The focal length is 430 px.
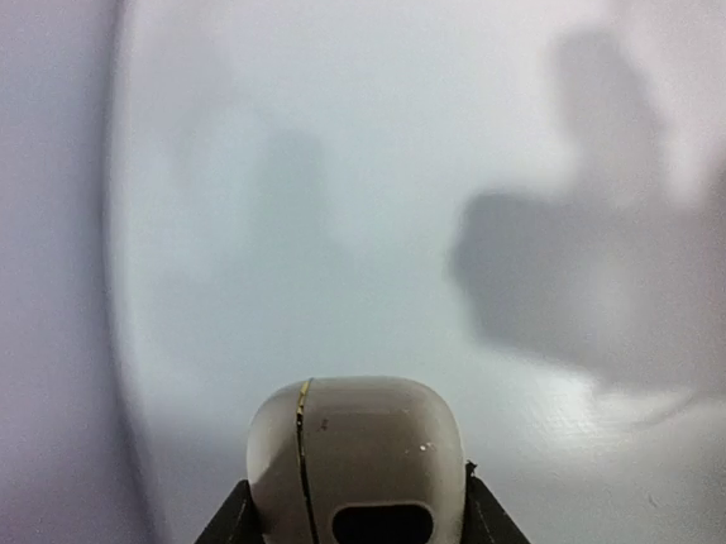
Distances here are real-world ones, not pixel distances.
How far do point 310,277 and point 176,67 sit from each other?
0.277 metres

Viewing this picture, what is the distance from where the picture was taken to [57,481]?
327 millimetres

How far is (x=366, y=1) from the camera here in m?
0.262

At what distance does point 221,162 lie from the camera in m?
0.337

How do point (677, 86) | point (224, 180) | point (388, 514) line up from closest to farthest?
point (388, 514)
point (677, 86)
point (224, 180)

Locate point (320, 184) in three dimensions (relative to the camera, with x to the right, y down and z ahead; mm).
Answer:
(-28, -58, 283)

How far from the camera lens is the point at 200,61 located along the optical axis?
1.174ft

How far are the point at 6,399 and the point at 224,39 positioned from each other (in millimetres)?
396

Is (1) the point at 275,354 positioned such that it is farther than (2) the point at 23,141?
No

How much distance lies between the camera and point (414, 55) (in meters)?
0.244

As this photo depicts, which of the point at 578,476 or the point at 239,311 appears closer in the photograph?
the point at 578,476

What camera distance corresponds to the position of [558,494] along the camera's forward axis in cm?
20.0

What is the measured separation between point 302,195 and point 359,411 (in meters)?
0.230

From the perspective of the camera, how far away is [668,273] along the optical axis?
174 millimetres

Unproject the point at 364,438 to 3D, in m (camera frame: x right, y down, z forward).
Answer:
(0.001, 0.031, 0.076)

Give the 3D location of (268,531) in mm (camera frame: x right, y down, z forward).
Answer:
(-18, 52, 74)

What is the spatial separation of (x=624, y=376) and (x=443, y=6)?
0.768 ft

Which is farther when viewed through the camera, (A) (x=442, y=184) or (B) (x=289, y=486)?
(A) (x=442, y=184)

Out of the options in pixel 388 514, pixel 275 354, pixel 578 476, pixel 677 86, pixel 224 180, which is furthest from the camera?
pixel 224 180

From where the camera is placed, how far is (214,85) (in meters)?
0.345

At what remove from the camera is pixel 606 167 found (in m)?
0.189

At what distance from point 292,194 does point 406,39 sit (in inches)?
5.12

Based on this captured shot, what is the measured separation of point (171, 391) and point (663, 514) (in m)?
0.406
